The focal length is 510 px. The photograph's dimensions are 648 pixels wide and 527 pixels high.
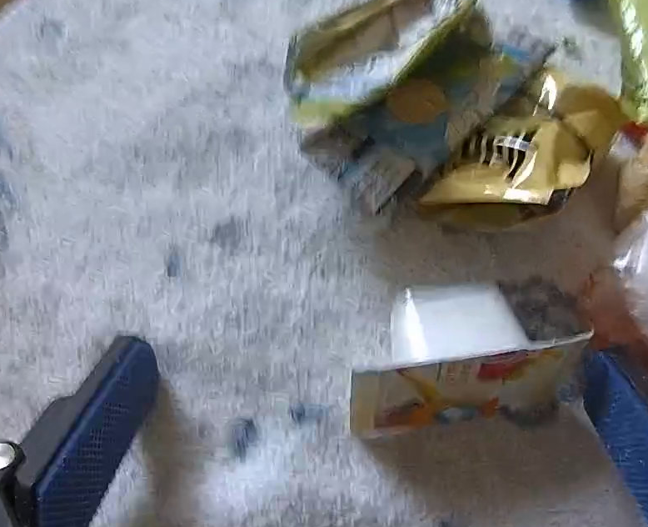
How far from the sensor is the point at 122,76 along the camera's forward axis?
163mm

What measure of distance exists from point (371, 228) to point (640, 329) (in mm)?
73

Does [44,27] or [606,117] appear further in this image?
[44,27]

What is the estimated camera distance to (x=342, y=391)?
119mm

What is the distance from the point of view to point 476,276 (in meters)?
0.132

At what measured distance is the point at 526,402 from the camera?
0.378 feet

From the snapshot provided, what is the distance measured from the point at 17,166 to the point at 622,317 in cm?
17.6

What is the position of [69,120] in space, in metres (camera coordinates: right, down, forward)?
(-0.085, -0.044, 0.152)

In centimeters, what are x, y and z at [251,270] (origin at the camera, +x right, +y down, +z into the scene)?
(-1.8, 0.2, 13.1)

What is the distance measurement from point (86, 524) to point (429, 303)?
0.288 ft

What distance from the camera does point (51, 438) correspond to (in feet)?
0.262

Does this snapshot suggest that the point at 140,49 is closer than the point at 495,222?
No

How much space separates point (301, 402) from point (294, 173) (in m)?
0.064

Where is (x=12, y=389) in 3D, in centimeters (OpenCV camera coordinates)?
(-8.0, 3.4, 11.4)

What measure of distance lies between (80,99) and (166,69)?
32 mm

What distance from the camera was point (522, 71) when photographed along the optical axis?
0.130 m

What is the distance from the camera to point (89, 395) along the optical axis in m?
0.093

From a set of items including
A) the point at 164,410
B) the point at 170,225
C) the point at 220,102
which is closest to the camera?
the point at 164,410

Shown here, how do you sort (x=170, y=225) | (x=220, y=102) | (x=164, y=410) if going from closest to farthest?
(x=164, y=410), (x=170, y=225), (x=220, y=102)

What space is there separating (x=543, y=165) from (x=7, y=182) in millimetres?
157

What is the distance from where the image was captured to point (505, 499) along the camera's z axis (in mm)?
106

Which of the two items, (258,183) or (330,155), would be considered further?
(258,183)

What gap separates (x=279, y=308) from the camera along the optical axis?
5.00 inches
